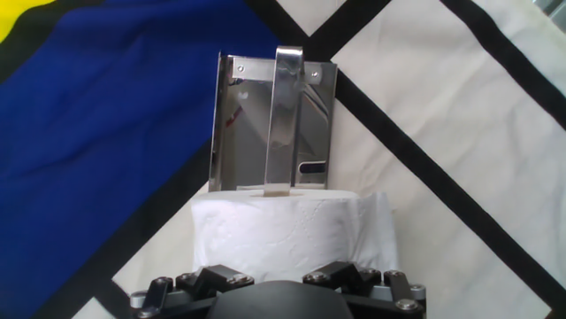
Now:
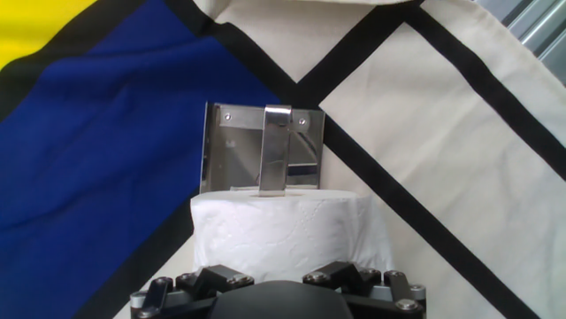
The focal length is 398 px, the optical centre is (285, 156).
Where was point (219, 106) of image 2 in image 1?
[232, 58]
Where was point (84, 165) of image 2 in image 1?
[97, 114]
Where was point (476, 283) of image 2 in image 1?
[484, 237]
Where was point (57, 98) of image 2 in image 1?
[71, 47]
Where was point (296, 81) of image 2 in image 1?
[309, 34]
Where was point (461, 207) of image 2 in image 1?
[470, 162]
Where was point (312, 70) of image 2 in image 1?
[325, 24]
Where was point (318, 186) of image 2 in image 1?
[329, 139]
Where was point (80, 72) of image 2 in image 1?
[95, 21]
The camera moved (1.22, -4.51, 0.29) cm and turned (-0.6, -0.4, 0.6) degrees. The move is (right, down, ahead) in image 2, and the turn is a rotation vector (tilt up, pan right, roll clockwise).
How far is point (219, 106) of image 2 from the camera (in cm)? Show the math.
Same point in image 1: (232, 58)
Lens distortion: small
Without the rotation = (232, 58) rotated by (0.6, 0.4, -0.6) degrees = (234, 54)
Disparity in y = 54 - 106 = -52 px
Pixels from centre = 54 - 156 = -102 px
Depth = (focal length * move down - pixels from centre * move ahead) / disparity = (398 * (-4.51) - (-102) * 0.29) / (-52) = (-1794.98 - (-29.58)) / (-52) = -1765.4 / (-52) = 34.0 cm
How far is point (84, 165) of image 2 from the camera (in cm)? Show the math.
Same point in image 1: (97, 114)
Lens distortion: small
Without the rotation = (97, 114) rotated by (0.6, 0.4, -0.6) degrees = (100, 112)
Disparity in y = 112 - 165 = -53 px
Pixels from centre = 112 - 156 = -44 px
Depth = (focal length * move down - pixels from centre * move ahead) / disparity = (398 * (-4.51) - (-44) * 0.29) / (-53) = (-1794.98 - (-12.76)) / (-53) = -1782.22 / (-53) = 33.6 cm
